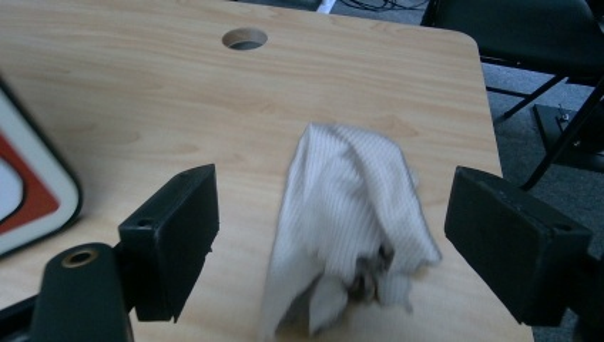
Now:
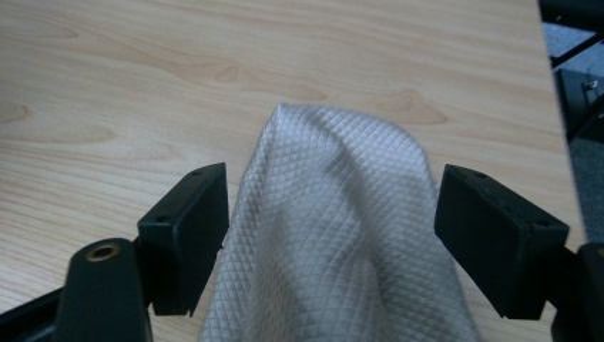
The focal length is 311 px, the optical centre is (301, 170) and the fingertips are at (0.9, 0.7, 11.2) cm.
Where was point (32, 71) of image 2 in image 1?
[137, 111]
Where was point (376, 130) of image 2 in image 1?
[370, 137]
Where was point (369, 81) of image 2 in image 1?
[364, 111]
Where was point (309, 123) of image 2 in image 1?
[330, 133]
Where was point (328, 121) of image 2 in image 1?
[341, 132]
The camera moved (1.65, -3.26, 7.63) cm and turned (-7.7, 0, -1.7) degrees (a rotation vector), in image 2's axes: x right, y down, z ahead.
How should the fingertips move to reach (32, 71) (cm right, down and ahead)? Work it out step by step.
Match in image 1: (137, 111)
Lens distortion: small
With the camera's turn undone = (137, 111) rotated by (7.7, 0, 1.7) degrees = (133, 61)
Disparity in x = 133 - 32 = 101 px
Pixels from centre = 133 - 301 = -168 px
Depth = (focal length * move right - pixels from centre * move ahead) / disparity = (311 * 1.65 - (-168) * 7.63) / 101 = (513.15 - (-1281.84)) / 101 = 1794.99 / 101 = 17.8 cm
Right of the camera: about -15.6 cm
Down from the camera: about -5.7 cm
Offset = (right, down, depth) - fingertips = (-15.6, -5.7, 17.8) - (0.9, 0.7, 11.2) = (-16.5, -6.4, 6.6) cm
Between the fingers? no
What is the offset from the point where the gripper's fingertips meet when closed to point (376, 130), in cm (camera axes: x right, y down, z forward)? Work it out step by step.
Match in image 1: (370, 137)
Lens distortion: small
With the camera's turn undone = (370, 137) rotated by (7.7, 0, 1.7) degrees = (373, 96)
Disparity in y = 96 - 130 = -34 px
Pixels from centre = 96 - 170 = -74 px
Depth = (focal length * move down - pixels from centre * move ahead) / disparity = (311 * (-3.26) - (-74) * 7.63) / (-34) = (-1013.86 - (-564.62)) / (-34) = -449.24 / (-34) = 13.2 cm
Right of the camera = (x - centre x) * depth / focal length = (376 - 301) * 13.2 / 311 = 3.2 cm
Down from the camera = (y - centre y) * depth / focal length = (130 - 170) * 13.2 / 311 = -1.7 cm
Offset = (right, down, depth) - fingertips = (3.2, -1.7, 13.2) - (0.9, 0.7, 11.2) = (2.3, -2.4, 2.0) cm
Between the fingers? no
